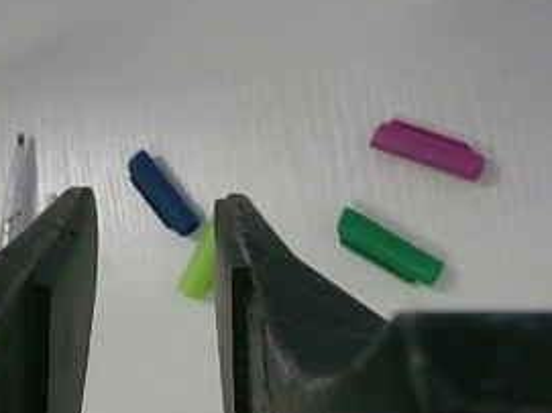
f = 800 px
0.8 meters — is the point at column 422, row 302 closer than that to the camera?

yes

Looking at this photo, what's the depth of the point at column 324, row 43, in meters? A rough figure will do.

0.34

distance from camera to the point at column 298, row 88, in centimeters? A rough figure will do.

34

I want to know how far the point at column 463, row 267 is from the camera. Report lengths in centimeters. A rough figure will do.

31

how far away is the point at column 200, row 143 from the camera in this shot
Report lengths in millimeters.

348

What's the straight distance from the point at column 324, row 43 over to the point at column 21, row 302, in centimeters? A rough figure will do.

26

